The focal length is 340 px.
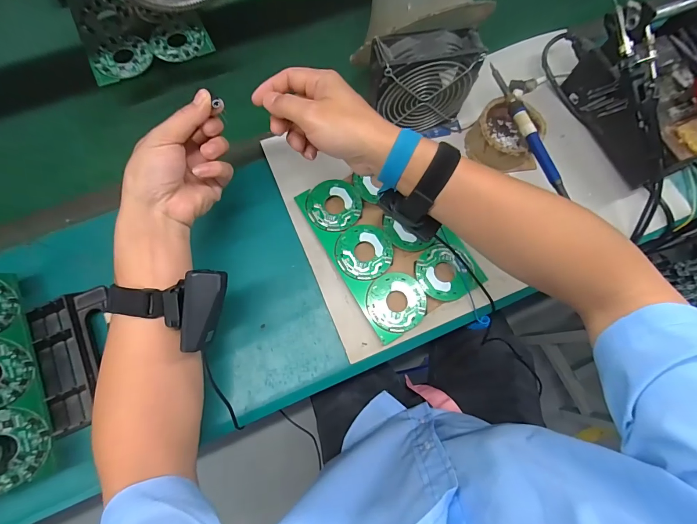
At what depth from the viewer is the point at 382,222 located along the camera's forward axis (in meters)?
0.428

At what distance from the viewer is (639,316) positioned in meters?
0.252

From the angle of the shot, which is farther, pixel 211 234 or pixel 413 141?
pixel 211 234

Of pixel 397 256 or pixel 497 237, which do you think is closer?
pixel 497 237

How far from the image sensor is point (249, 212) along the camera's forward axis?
0.435 metres

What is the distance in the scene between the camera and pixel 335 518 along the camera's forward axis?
30.8 cm

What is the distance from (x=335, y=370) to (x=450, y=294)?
0.163 m

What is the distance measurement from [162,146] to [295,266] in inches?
7.50

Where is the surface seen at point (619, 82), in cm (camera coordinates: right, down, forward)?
(32.4, -21.5, 40.7)

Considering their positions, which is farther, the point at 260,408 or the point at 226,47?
the point at 226,47

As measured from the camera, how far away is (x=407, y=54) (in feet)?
1.186

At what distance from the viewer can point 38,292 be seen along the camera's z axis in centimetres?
38.0

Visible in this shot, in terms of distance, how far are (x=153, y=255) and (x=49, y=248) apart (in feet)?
0.691

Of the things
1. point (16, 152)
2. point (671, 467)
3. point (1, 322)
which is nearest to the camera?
point (671, 467)

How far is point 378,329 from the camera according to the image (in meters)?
0.392

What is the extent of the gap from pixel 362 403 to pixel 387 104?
1.521 ft

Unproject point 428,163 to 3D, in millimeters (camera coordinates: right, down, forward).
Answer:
(70, -87, 298)

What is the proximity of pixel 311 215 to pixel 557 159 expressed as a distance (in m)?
0.352

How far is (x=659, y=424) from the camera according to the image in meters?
0.215

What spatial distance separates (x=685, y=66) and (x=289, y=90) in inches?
18.18

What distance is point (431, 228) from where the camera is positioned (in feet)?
1.189

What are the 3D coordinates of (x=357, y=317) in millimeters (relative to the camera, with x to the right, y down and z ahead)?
(10, 67, 408)

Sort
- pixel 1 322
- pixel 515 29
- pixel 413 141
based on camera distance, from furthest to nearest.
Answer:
pixel 515 29 → pixel 1 322 → pixel 413 141
